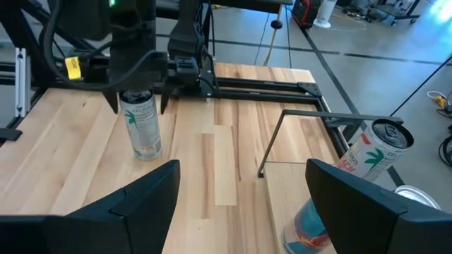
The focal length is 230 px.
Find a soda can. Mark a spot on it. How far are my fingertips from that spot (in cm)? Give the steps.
Where the fingertips would meet: pixel (246, 167), depth ≈ 10.9 cm
Soda can: pixel (137, 101), depth ≈ 36.4 cm
Forward = object depth - fingertip depth = 36.4 - 10.9 = 25.5 cm
Right of the fingertips ≈ -14.8 cm
Down from the fingertips ≈ -6.2 cm
Straight-line distance = √(forward² + right² + down²) = √(25.5² + (-14.8)² + (-6.2)²) = 30.1 cm
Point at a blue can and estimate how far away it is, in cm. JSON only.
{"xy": [306, 239], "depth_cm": 28.4}
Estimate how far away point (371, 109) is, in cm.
211.6
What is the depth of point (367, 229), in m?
0.068
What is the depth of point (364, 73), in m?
2.555
